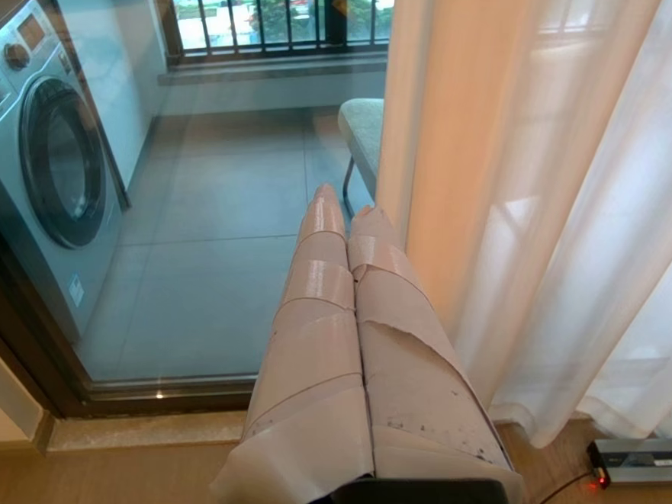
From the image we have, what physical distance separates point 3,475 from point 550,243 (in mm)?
1366

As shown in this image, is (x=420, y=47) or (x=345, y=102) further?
(x=345, y=102)

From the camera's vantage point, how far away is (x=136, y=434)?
4.123 ft

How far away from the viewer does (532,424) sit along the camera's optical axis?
1.247 m

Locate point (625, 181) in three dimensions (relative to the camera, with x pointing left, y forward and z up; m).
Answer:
(-0.424, 0.755, 0.104)

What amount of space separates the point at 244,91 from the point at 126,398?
923 mm

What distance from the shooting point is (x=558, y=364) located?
3.503 feet

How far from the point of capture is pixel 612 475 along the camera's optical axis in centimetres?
118.6

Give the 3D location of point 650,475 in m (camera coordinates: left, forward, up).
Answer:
(-0.733, 1.186, -0.524)

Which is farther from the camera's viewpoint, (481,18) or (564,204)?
(564,204)

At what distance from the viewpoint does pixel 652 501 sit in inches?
46.74

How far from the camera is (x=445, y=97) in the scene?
52.9cm

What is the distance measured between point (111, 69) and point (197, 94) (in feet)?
0.410

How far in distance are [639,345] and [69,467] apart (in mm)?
1363

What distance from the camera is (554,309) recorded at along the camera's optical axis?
97.1 centimetres

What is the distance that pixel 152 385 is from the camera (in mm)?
1285

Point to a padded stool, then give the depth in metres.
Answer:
(361, 130), 0.786 metres

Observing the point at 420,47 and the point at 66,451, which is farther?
the point at 66,451
